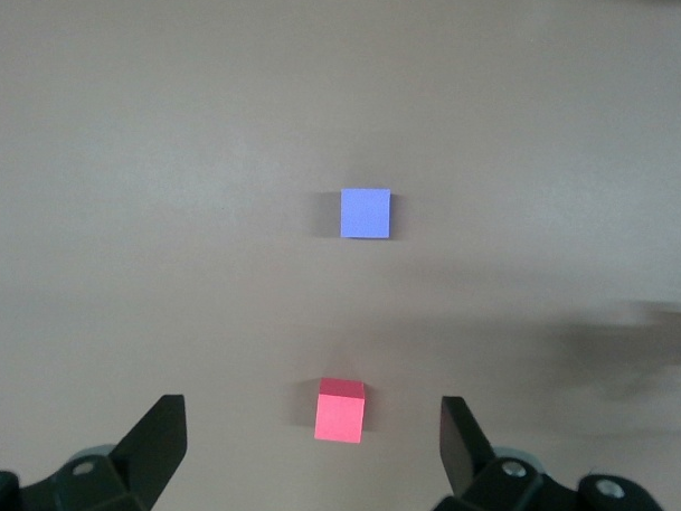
depth to the purple-blue cube at pixel <365, 214> (centimetres)	53.9
depth to the red-pink cube at pixel <339, 409> (centimetres)	55.9
depth to the spot at <266, 437> (centimetres)	62.6
depth to the spot at <206, 466> (centimetres)	63.0
depth to the spot at <317, 103> (centimetres)	58.6
